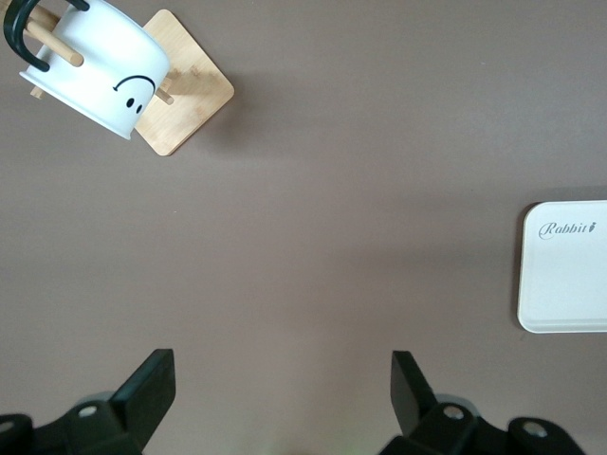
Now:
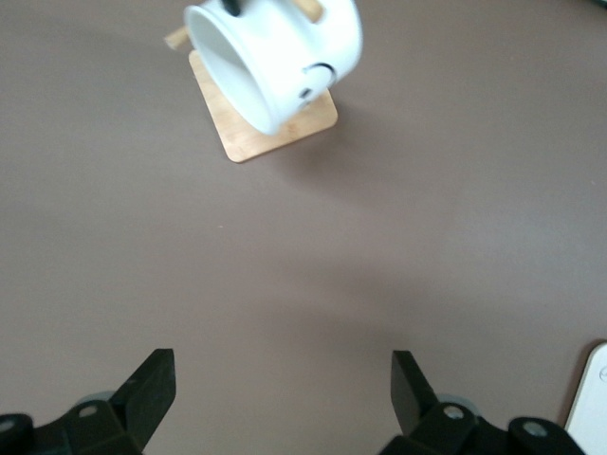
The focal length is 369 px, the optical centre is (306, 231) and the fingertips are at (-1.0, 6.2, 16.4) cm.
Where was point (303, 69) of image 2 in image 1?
[114, 88]
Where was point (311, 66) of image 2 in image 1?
[118, 84]
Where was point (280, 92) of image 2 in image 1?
[104, 112]
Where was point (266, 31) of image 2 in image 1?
[71, 75]
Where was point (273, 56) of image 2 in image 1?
[84, 90]
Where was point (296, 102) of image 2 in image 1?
[126, 112]
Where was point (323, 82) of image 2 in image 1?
[142, 89]
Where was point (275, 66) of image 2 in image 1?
[89, 97]
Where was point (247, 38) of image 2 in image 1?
[60, 86]
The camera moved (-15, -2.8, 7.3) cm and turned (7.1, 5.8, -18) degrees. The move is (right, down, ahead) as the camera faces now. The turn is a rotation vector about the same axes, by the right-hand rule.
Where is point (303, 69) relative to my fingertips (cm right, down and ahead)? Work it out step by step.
Match in image 1: (114, 88)
Lens distortion: small
With the camera's turn undone = (114, 88) rotated by (-7.1, -5.8, 18) degrees = (124, 75)
Disparity in x = 124 − 303 = -179 px
Pixels from centre = 124 − 306 = -182 px
Depth = (focal length × move right − pixels from centre × move ahead) / disparity = (369 × (-15) − (-182) × 7.3) / (-179) = (-5535 − (-1328.6)) / (-179) = -4206.4 / (-179) = 23.5 cm
Right of the camera = (x − centre x) × depth / focal length = (303 − 306) × 23.5 / 369 = -0.2 cm
Down from the camera = (y − centre y) × depth / focal length = (69 − 231) × 23.5 / 369 = -10.3 cm
Offset = (right, down, depth) − fingertips = (-0.2, -10.3, 23.5) − (-1.0, 6.2, 16.4) = (0.8, -16.5, 7.1) cm
Between the fingers? no
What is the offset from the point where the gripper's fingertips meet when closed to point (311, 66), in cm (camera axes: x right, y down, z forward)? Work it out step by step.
Match in image 1: (118, 84)
Lens distortion: small
With the camera's turn undone = (118, 84) rotated by (-7.1, -5.8, 18) degrees = (129, 72)
Disparity in x = 129 − 311 = -182 px
Pixels from centre = 129 − 306 = -177 px
Depth = (focal length × move right − pixels from centre × move ahead) / disparity = (369 × (-15) − (-177) × 7.3) / (-182) = (-5535 − (-1292.1)) / (-182) = -4242.9 / (-182) = 23.3 cm
Right of the camera = (x − centre x) × depth / focal length = (311 − 306) × 23.3 / 369 = 0.3 cm
Down from the camera = (y − centre y) × depth / focal length = (66 − 231) × 23.3 / 369 = -10.4 cm
Offset = (right, down, depth) − fingertips = (0.3, -10.4, 23.3) − (-1.0, 6.2, 16.4) = (1.3, -16.6, 6.9) cm
Between the fingers? no
